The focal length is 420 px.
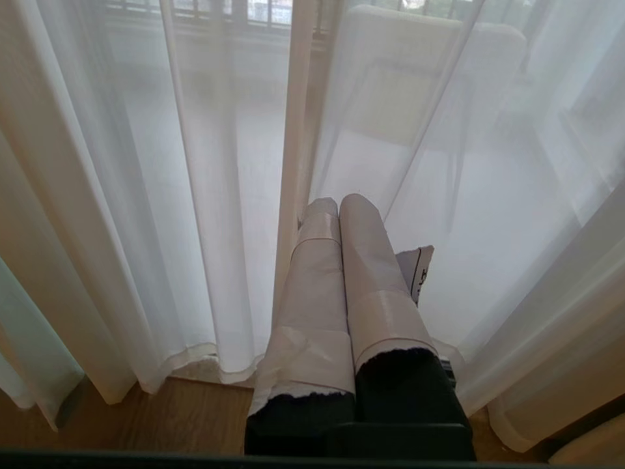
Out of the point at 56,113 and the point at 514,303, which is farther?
the point at 514,303

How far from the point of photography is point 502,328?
877mm

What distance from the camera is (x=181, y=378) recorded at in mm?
1074

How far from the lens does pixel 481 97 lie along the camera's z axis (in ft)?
1.830

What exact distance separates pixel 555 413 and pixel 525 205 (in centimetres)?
45.2

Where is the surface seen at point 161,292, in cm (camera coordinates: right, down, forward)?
(-29.7, 11.5, 81.7)

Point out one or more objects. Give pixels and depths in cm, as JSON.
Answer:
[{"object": "floor", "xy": [178, 417], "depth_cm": 101.6}]

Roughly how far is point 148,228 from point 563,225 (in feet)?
2.249

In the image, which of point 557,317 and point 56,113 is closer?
point 56,113

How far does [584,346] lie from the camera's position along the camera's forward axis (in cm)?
72.2

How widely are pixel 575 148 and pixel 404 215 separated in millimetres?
267

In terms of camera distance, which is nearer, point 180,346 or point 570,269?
point 570,269

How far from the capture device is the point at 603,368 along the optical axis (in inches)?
28.67

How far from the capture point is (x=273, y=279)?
756 millimetres

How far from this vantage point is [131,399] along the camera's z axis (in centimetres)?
103.1

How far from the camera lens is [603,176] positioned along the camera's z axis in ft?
2.046

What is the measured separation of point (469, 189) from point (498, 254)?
169 mm

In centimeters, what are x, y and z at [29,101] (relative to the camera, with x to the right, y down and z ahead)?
(-32.6, -15.3, 47.4)
